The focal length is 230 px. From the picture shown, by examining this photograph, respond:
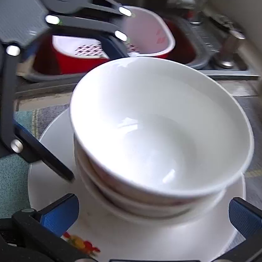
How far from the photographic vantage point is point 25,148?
133 millimetres

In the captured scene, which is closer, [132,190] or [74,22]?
[132,190]

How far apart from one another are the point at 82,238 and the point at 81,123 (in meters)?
0.10

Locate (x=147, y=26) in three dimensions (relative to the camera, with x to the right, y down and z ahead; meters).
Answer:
(0.030, -0.215, 0.445)

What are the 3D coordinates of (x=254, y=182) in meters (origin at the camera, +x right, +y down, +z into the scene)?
(0.140, 0.058, 0.235)

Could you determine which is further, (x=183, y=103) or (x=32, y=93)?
(x=32, y=93)

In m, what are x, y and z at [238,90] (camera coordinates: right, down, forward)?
(0.165, -0.064, 0.331)

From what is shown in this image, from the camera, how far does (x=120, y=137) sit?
0.14 meters

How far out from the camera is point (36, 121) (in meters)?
0.26

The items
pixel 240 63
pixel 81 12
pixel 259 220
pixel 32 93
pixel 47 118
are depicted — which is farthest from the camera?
pixel 240 63

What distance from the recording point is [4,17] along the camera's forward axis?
124 mm

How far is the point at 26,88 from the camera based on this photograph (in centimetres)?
28.8

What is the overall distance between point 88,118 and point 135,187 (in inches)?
1.95

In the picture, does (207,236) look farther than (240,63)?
No

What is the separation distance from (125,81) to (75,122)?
0.04 m

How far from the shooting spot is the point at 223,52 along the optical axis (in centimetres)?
37.2

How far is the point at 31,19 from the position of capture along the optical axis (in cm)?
13.6

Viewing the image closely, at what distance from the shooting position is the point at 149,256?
0.538ft

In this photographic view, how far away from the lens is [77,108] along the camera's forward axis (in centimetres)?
12.0

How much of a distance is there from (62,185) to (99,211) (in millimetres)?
38

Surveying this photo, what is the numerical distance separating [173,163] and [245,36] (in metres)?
0.47

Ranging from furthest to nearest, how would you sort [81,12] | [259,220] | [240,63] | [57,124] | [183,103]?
1. [240,63]
2. [57,124]
3. [81,12]
4. [183,103]
5. [259,220]

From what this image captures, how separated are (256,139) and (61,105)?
0.25 metres
